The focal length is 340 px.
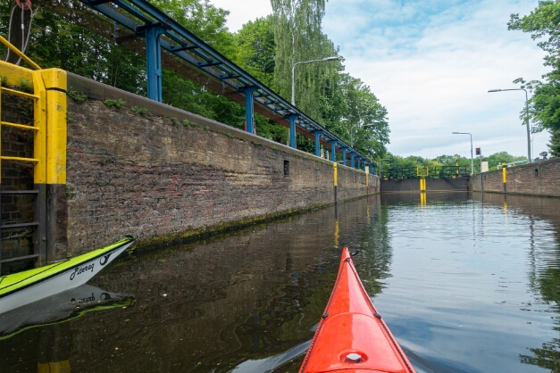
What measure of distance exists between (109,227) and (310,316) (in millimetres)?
4244

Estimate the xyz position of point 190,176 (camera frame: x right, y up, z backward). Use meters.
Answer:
(-2.16, 0.25, -8.31)

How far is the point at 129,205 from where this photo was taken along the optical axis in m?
6.52

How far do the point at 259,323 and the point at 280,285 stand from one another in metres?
1.26

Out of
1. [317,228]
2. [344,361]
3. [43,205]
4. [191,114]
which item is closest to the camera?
[344,361]

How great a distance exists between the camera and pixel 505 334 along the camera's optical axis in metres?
3.01

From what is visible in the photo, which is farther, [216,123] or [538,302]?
[216,123]

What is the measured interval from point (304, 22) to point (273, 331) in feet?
80.3

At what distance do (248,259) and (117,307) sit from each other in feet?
8.98

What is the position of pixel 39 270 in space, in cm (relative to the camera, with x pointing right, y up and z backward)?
(-281, -99, -402)

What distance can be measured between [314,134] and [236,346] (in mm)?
20042

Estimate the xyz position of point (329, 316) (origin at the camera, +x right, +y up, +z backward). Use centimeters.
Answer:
(35, -91, -242)

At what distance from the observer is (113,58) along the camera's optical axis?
1435 cm

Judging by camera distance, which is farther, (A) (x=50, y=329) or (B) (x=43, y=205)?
(B) (x=43, y=205)

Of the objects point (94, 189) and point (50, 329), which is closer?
point (50, 329)

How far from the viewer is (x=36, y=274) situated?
12.5ft

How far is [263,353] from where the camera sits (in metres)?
2.69

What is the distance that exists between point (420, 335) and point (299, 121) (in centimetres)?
1713

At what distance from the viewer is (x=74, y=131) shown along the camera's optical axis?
5461 millimetres

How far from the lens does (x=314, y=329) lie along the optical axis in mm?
3115

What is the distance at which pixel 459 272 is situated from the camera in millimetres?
5012

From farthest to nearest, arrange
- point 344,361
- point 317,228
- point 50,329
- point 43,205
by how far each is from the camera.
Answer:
1. point 317,228
2. point 43,205
3. point 50,329
4. point 344,361

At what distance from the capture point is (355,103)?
40.6m
